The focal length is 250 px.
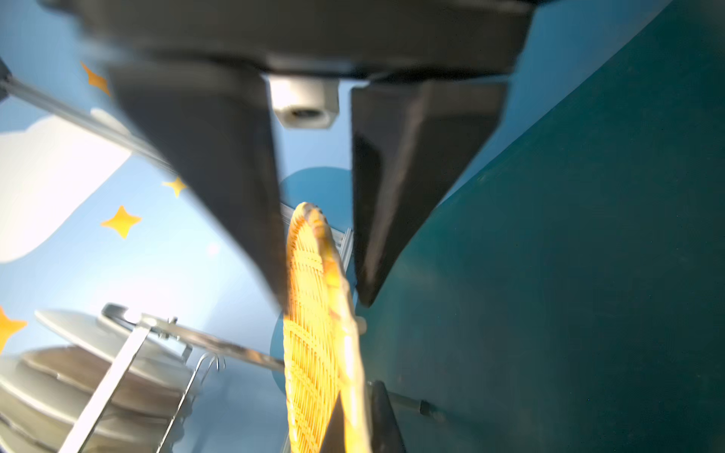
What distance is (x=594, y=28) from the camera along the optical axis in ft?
0.932

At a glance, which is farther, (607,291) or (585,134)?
(585,134)

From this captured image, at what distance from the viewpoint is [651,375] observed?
15.6 centimetres

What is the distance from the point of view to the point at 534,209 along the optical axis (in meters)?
0.283

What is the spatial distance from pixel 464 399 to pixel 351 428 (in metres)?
0.254

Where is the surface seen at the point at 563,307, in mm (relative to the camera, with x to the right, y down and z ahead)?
(177, 49, 217)

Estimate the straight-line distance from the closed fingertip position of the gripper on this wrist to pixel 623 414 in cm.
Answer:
18.9

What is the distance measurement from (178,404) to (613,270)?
424mm

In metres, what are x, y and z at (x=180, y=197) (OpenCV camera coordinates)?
(-0.438, -0.111, 0.626)

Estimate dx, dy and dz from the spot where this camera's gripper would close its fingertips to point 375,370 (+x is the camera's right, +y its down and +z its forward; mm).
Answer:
(31, 156, 354)

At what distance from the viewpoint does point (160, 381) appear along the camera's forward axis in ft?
0.820

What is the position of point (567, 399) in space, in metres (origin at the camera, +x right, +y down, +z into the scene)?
(0.158, 0.108, 0.190)

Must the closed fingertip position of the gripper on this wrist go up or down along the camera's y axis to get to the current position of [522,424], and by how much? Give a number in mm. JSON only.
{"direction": "down", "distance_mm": 88}

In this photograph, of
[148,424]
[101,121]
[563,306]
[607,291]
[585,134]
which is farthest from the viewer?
[101,121]

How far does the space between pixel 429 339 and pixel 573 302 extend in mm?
182

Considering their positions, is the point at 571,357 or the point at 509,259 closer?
the point at 571,357

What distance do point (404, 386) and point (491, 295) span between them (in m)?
0.176

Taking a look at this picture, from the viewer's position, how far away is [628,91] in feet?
0.796

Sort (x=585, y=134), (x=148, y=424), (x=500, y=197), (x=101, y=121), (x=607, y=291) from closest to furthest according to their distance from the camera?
(x=607, y=291) < (x=148, y=424) < (x=585, y=134) < (x=500, y=197) < (x=101, y=121)

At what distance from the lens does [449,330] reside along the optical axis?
0.328 meters

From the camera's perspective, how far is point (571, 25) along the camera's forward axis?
0.289 m

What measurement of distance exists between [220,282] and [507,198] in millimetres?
602

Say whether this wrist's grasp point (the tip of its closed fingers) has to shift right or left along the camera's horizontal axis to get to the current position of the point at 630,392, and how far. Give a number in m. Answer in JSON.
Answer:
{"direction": "right", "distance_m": 0.175}

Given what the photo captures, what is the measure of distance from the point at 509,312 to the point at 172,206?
715mm

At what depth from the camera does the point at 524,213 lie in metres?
0.295

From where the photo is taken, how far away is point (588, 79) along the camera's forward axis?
0.963ft

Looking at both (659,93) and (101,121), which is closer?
(659,93)
